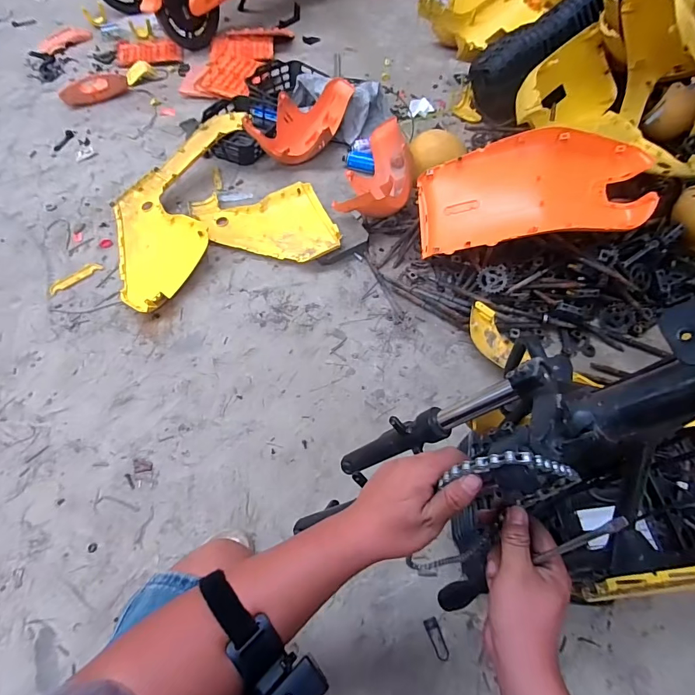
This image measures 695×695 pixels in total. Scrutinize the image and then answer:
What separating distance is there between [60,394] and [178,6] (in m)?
2.19

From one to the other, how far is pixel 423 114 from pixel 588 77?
0.64 m

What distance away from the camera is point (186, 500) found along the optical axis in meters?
0.90

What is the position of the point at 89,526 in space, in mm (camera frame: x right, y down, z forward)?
(-572, 395, 862)

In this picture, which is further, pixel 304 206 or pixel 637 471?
pixel 304 206

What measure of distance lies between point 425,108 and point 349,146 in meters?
0.45

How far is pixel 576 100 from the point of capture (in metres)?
1.59

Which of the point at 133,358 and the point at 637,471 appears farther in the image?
the point at 133,358

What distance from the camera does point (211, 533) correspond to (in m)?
0.86

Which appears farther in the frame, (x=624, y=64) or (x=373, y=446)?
(x=624, y=64)

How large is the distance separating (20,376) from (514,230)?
1456mm

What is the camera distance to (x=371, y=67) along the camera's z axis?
2.14 meters

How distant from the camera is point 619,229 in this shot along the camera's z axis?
1.18m

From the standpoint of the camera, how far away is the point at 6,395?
1.03 m

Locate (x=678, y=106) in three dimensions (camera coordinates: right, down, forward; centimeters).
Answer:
(122.7, -89.3, 150.7)

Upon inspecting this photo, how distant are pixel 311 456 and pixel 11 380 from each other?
0.85 metres

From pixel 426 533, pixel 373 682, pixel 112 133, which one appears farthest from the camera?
pixel 112 133

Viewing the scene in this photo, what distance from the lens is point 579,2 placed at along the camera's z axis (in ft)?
5.07

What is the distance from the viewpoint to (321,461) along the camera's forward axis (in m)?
0.96

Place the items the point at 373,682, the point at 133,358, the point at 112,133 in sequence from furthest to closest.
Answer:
the point at 112,133 → the point at 133,358 → the point at 373,682

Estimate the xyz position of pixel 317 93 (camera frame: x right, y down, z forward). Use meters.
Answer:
(-0.130, -1.068, 1.668)

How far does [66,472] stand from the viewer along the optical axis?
927mm

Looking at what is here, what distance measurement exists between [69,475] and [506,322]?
120.5 cm
